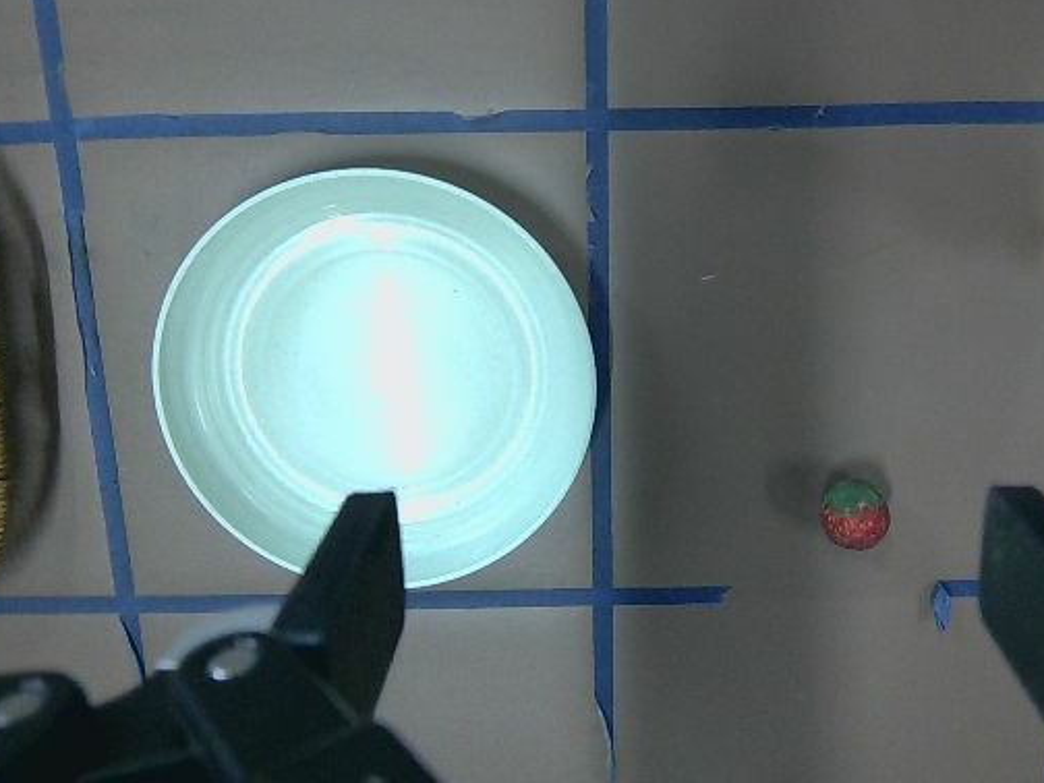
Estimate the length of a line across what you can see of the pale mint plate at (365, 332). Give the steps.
Physical span ≈ 19.8 cm
Edges: (153, 345), (593, 402)
Apparent span = √((593 - 153)² + (402 - 345)²) = 444 px
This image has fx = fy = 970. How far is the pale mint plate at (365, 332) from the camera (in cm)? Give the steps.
Distance = focal length × physical span / apparent span = 970 × 19.8 / 444 = 43.3 cm
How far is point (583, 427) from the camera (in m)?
0.443
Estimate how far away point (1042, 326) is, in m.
0.456
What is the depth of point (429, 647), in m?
0.489
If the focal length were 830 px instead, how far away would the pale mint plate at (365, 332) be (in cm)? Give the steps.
Distance = focal length × physical span / apparent span = 830 × 19.8 / 444 = 37.0 cm
